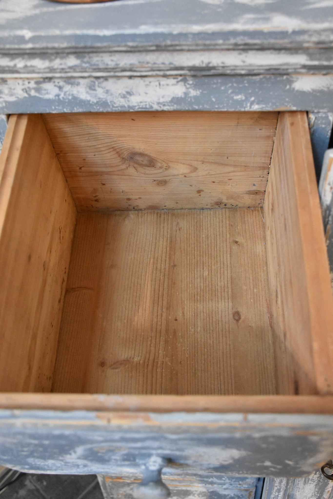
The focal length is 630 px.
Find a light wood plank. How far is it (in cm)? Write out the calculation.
Pixel: (163, 159)
Endpoints: (57, 155), (269, 159)
Size in pixels = √((269 − 57)² + (159 − 155)²) = 212 px
Physical size ≈ 29.0 cm
Depth = focal length × physical size ÷ size in pixels = 630 × 29.0 ÷ 212 = 86.2 cm
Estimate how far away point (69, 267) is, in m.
0.922
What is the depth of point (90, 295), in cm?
89.6
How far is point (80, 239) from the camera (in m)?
0.942
